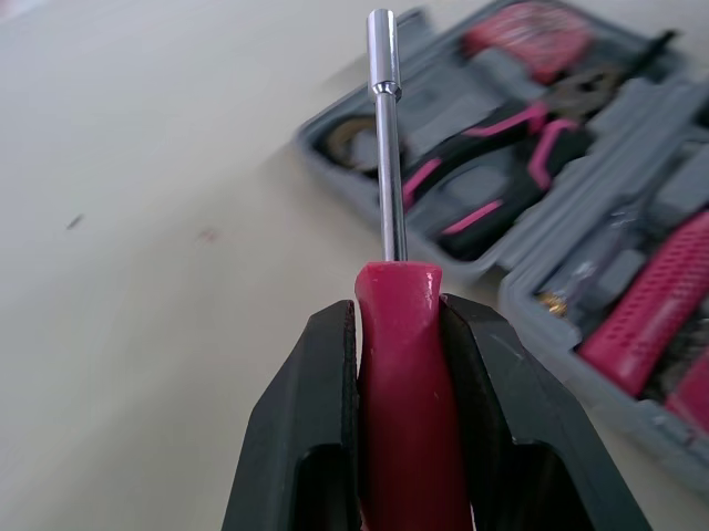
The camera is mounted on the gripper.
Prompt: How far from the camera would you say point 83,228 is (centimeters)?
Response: Somewhere near 22.0 cm.

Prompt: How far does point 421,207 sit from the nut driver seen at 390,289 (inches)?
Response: About 4.3 in, straight-line.

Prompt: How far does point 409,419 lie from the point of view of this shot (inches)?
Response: Maybe 2.9 in.

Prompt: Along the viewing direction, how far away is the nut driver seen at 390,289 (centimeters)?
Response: Estimated at 8.8 cm.

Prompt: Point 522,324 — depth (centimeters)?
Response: Approximately 16.2 cm.

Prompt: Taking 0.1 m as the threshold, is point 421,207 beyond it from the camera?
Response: yes

